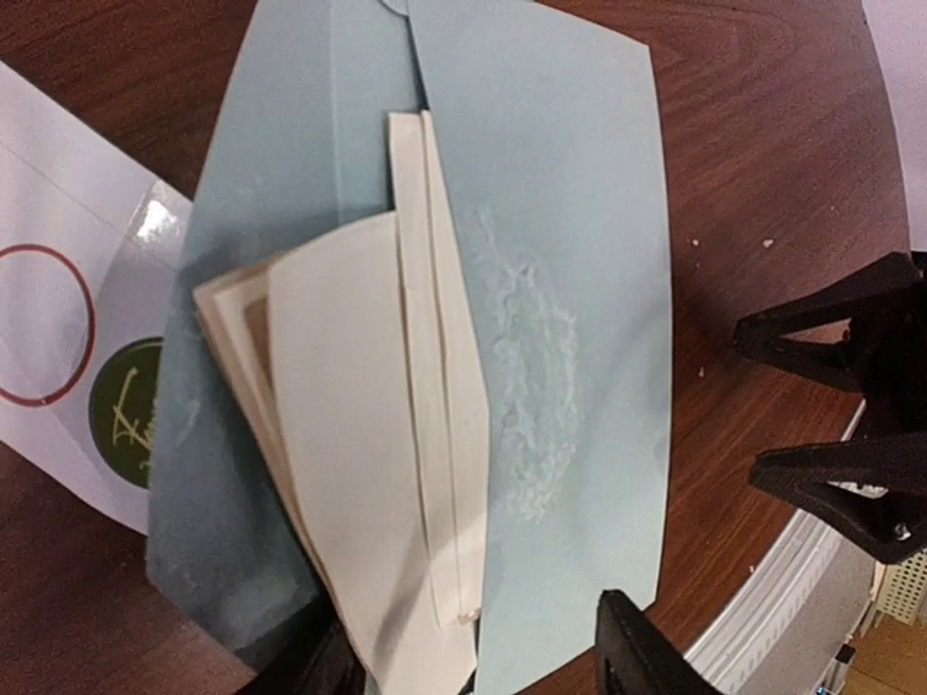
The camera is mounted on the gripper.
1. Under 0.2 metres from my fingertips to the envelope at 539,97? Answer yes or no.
yes
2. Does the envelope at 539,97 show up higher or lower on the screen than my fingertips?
higher
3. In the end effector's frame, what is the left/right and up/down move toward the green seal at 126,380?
left 0.073 metres, up 0.049 metres
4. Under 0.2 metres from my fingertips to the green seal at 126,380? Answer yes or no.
yes
